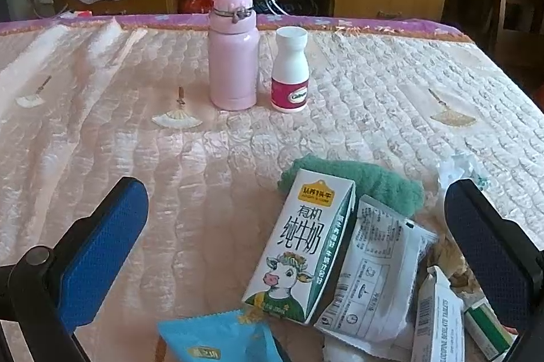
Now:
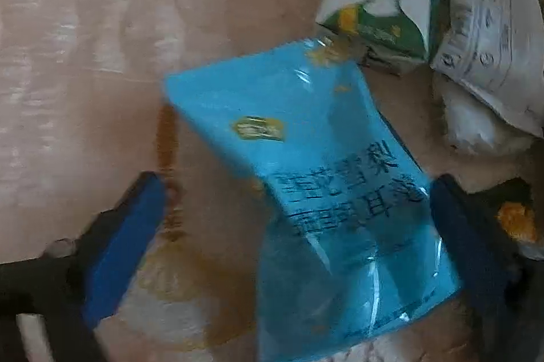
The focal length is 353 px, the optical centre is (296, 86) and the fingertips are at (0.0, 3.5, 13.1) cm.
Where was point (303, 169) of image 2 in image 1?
out of view
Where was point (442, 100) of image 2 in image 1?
[324, 342]
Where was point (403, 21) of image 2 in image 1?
[291, 301]
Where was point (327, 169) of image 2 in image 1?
out of view
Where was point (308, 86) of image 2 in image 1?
[236, 334]
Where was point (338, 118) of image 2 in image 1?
[250, 351]
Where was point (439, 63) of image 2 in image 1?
[318, 323]
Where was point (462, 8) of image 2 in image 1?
[340, 287]
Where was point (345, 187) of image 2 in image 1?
out of view
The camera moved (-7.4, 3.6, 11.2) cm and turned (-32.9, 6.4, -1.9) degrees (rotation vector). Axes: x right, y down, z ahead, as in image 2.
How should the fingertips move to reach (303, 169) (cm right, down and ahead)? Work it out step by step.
Same point in image 1: out of view, so can't triangulate
Depth: about 11.5 cm
Right of the camera = (x - centre x) * depth / focal length = (303 - 296) * 11.5 / 353 = 0.2 cm
Down from the camera = (y - centre y) * depth / focal length = (169 - 86) * 11.5 / 353 = 2.7 cm
Offset = (right, down, depth) - fingertips = (0.2, 2.7, 11.5) - (0.0, 3.5, 13.1) = (0.2, -0.8, -1.6) cm
Would closing now pinch that exact spot? maybe
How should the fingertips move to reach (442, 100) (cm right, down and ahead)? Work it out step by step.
Same point in image 1: (324, 342)
Lens distortion: significant, but it mostly cancels in the depth
With the camera's turn undone = (324, 342) rotated by (32.9, -6.4, 1.9) degrees = (278, 105)
Shift in x = 278 - 442 = -164 px
Pixels from centre = 278 - 296 = -18 px
Depth = (focal length * move right - pixels from centre * move ahead) / shift = (353 * (-7.4) - (-18) * 11.2) / (-164) = (-2612.2 - (-201.6)) / (-164) = -2410.6 / (-164) = 14.7 cm
Right of the camera: about 6.5 cm
Down from the camera: about 0.6 cm
Offset = (right, down, depth) - fingertips = (6.5, 0.6, 14.7) - (0.0, 3.5, 13.1) = (6.5, -2.9, 1.6) cm
Would closing now pinch that exact spot? no
